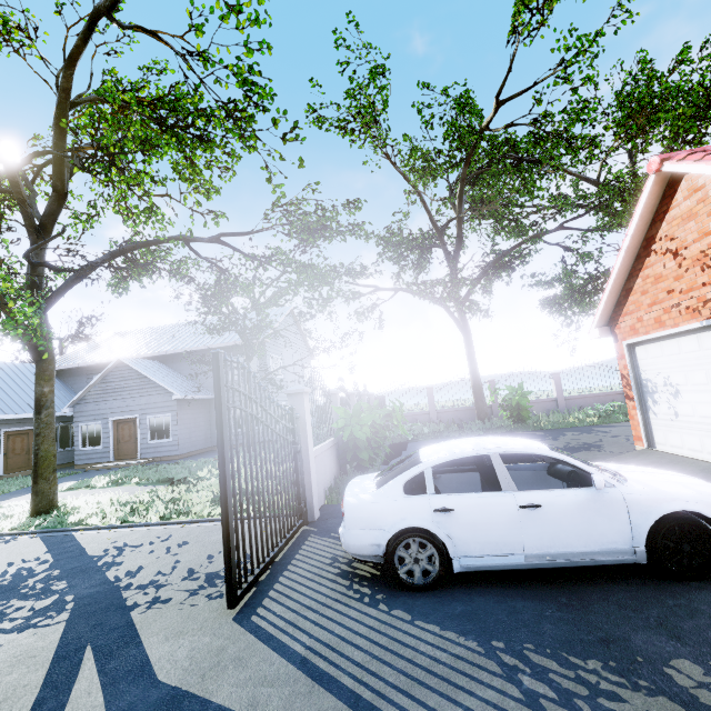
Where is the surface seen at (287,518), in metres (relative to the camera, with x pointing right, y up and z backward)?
(-1.11, -2.65, -5.80)

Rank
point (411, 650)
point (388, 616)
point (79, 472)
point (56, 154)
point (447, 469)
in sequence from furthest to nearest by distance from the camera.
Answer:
point (79, 472)
point (56, 154)
point (447, 469)
point (388, 616)
point (411, 650)

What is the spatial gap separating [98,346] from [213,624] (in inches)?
1086

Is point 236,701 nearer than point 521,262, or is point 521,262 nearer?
point 236,701

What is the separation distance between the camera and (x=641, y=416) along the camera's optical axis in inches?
330

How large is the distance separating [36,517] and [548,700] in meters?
12.2

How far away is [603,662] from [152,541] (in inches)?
278

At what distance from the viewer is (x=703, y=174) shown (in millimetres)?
5957

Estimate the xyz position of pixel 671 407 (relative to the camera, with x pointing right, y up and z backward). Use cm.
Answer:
(670, -109, -754)

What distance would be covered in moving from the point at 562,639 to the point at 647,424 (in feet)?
24.4

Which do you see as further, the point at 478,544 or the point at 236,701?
the point at 478,544

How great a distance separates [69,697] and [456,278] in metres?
18.1

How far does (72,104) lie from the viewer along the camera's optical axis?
9.02m

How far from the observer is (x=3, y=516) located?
396 inches

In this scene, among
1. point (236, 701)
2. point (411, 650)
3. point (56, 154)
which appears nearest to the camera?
point (236, 701)

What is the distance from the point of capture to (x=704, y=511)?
11.9 ft

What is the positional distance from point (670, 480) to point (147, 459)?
20.5 meters

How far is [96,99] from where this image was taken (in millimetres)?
9328

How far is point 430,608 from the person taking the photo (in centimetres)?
364

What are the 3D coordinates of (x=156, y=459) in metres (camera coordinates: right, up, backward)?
(-10.18, -5.30, -18.14)

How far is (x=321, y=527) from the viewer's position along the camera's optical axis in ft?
21.1

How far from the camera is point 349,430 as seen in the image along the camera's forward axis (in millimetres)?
9328

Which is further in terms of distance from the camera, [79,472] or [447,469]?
[79,472]
